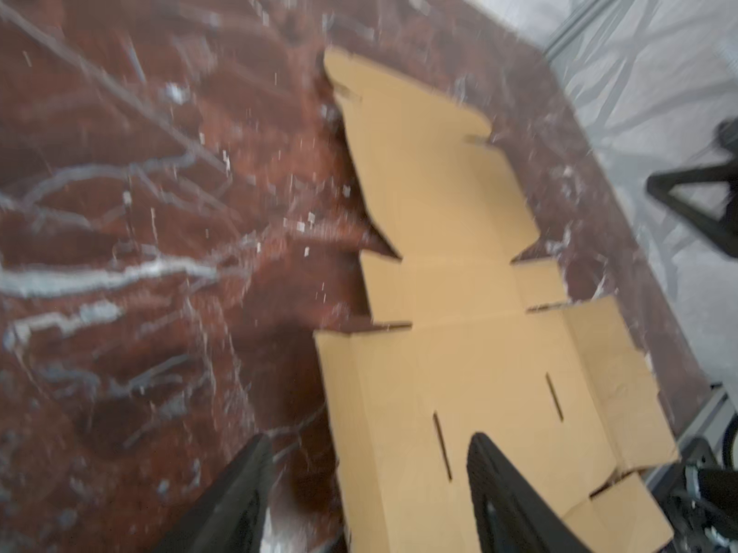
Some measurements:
[request] By how much, and which way, is the box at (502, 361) off to the side of the gripper (cm)?
[reply] right: 11.6 cm
